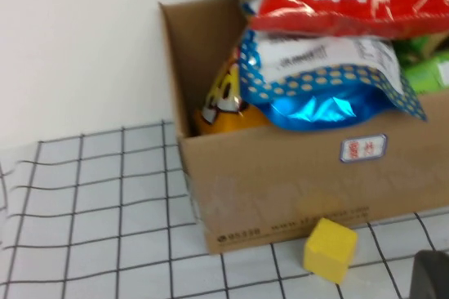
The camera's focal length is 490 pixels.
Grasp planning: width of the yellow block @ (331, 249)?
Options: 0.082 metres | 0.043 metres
0.043 metres
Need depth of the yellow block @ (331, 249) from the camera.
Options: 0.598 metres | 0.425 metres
0.425 metres
